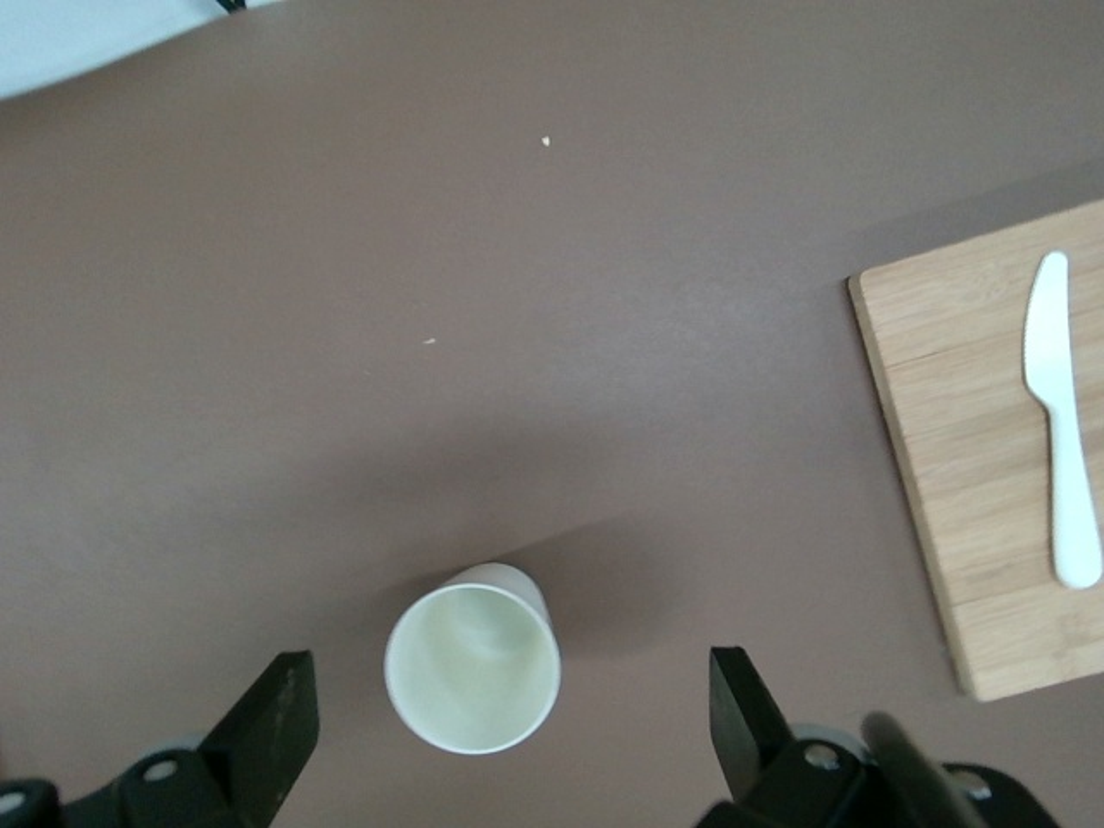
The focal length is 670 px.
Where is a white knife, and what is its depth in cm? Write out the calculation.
Position in the image: (1061, 432)
Endpoints: (1039, 264), (1077, 588)
Span in the image = √((1077 − 1039)² + (588 − 264)²) = 326 px
Real span ≈ 16.8 cm
Depth = focal length × real span / span in the image = 670 × 16.8 / 326 = 34.5 cm
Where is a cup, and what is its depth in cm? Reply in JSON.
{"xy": [473, 668], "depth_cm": 35.5}
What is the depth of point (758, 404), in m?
0.364
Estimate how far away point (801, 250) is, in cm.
36.2
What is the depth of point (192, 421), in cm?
37.6
